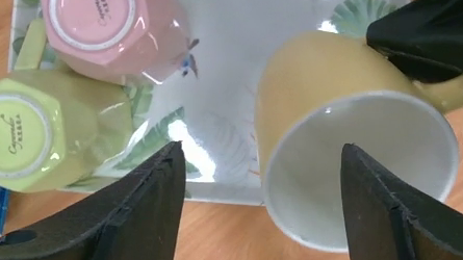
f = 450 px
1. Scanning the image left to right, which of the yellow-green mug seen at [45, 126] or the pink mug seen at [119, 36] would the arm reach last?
the pink mug
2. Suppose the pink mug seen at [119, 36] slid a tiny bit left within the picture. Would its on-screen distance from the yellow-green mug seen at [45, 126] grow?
no
